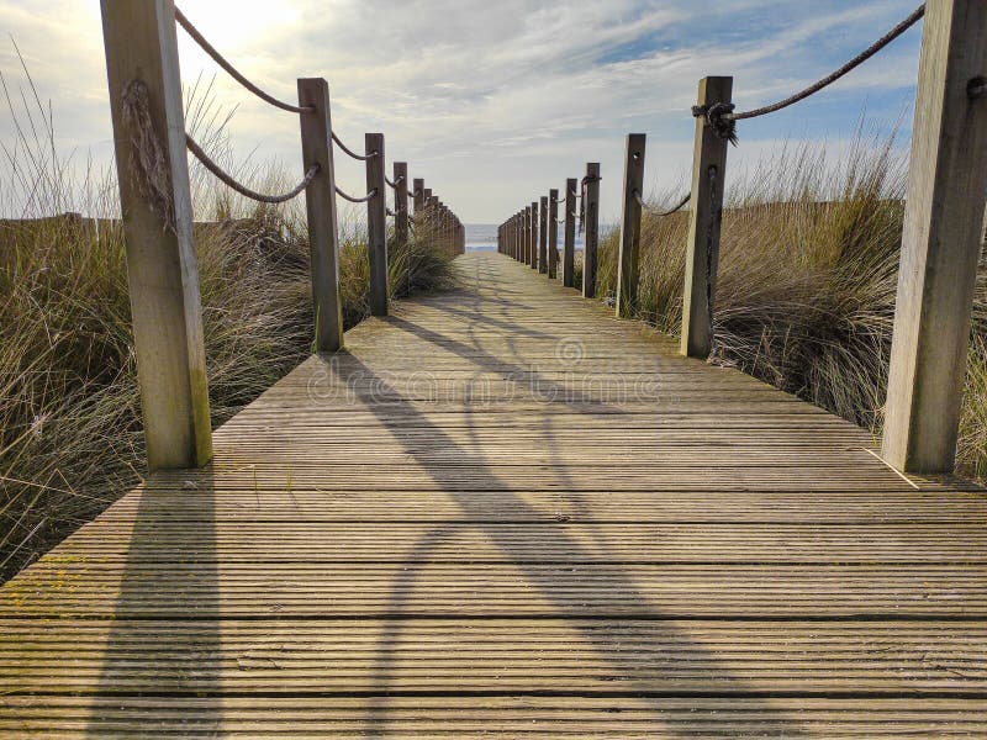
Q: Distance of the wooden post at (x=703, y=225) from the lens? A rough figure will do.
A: 297 cm.
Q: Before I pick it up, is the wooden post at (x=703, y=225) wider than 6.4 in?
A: No.
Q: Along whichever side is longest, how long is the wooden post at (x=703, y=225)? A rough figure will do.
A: 99 cm.
